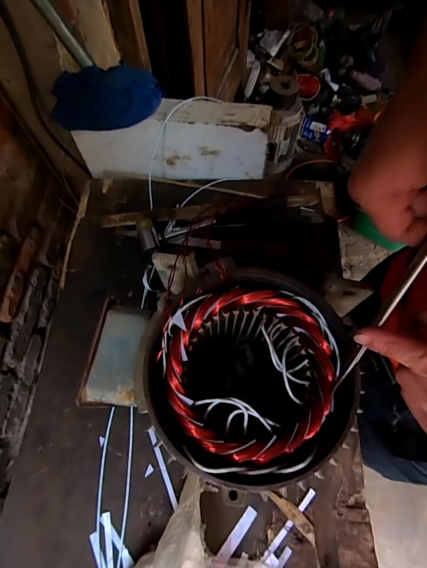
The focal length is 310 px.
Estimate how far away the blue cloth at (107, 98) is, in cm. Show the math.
Edges: (55, 98), (163, 96)
True span ≈ 18.3 cm
Span in the image = √((163 - 55)² + (98 - 96)²) = 108 px
Depth = focal length · true span / span in the image = 310 · 18.3 / 108 = 52.5 cm
